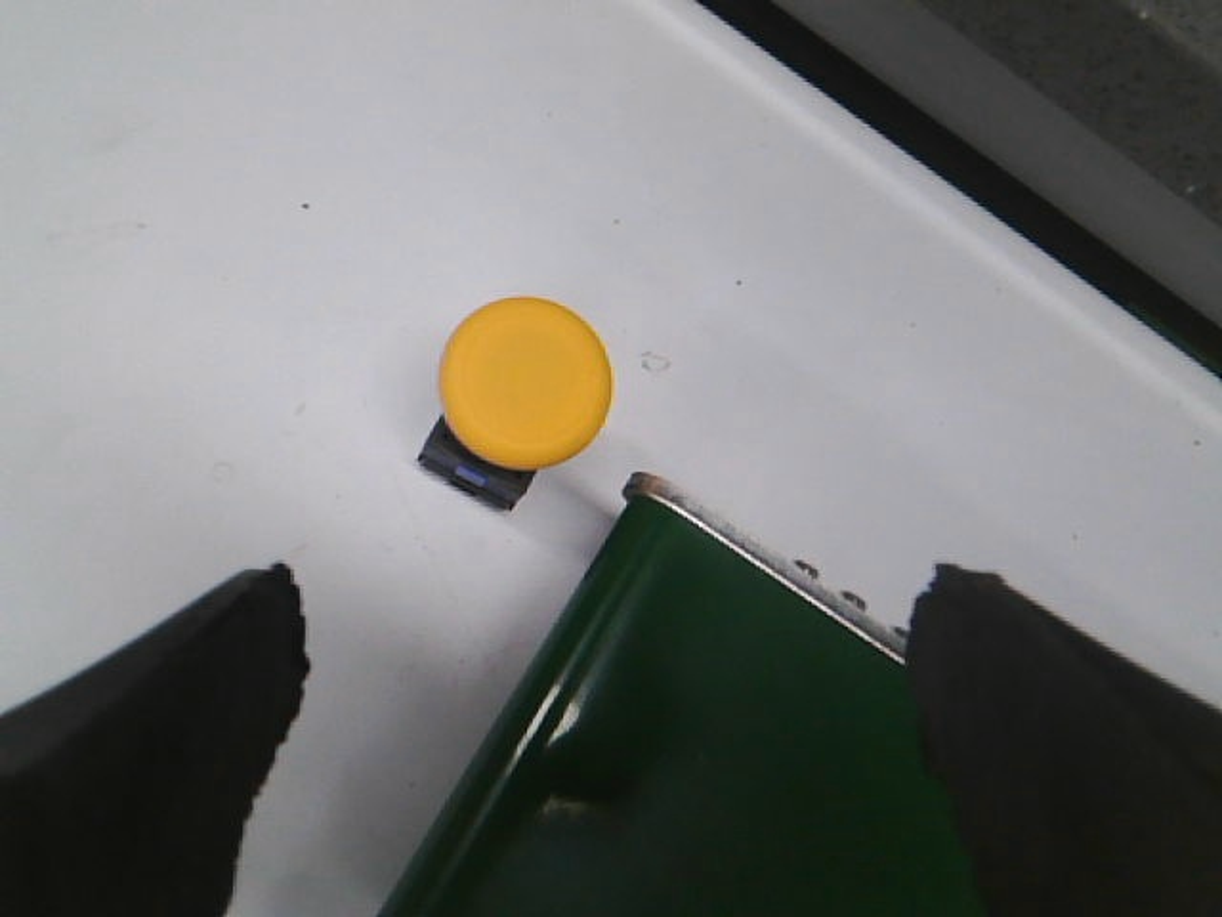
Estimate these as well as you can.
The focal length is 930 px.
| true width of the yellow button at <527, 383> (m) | 0.037 |
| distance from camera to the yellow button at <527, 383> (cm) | 20.1 |
